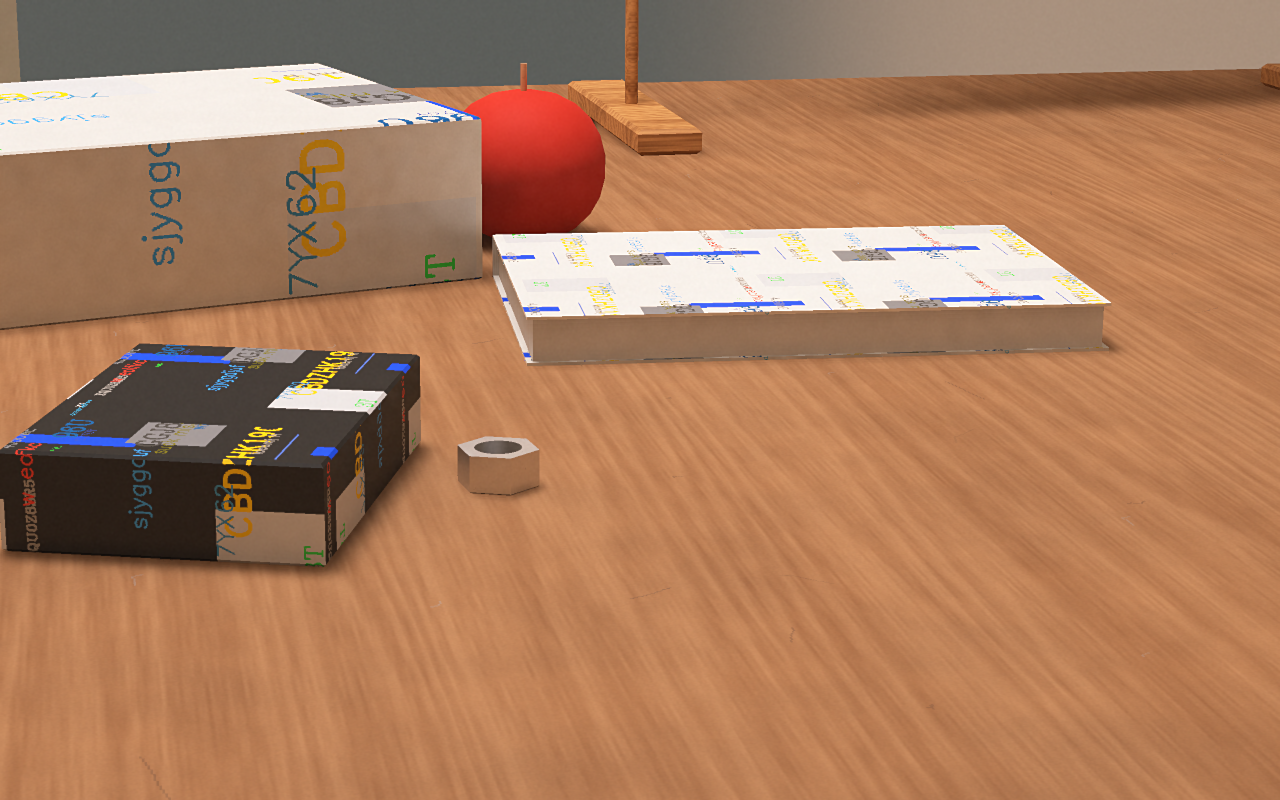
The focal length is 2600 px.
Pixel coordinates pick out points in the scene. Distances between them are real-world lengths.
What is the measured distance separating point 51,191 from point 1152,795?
1.566ft

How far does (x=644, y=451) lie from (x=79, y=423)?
0.159 m

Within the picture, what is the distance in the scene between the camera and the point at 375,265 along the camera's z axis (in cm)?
91.2

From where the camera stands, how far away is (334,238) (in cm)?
90.2

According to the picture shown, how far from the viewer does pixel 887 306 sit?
82.7 centimetres

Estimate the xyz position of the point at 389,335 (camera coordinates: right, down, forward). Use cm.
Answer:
(-8.2, -2.1, 85.1)

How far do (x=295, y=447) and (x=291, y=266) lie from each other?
0.273m

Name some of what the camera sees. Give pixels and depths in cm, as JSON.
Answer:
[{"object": "nut", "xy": [498, 465], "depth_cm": 68.0}, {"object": "book", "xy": [789, 295], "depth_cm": 84.1}]

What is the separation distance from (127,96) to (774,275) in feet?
0.849

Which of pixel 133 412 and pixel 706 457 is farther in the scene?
pixel 706 457

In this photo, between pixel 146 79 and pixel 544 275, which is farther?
pixel 146 79

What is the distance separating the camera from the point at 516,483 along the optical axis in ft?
2.240

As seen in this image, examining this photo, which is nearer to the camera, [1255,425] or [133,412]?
[133,412]

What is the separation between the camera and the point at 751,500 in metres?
0.680

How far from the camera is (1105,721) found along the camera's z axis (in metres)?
0.535

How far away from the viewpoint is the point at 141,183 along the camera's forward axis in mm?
864

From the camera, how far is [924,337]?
0.830 meters

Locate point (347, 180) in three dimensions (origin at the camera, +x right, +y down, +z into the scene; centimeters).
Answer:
(-10.1, -7.6, 89.9)
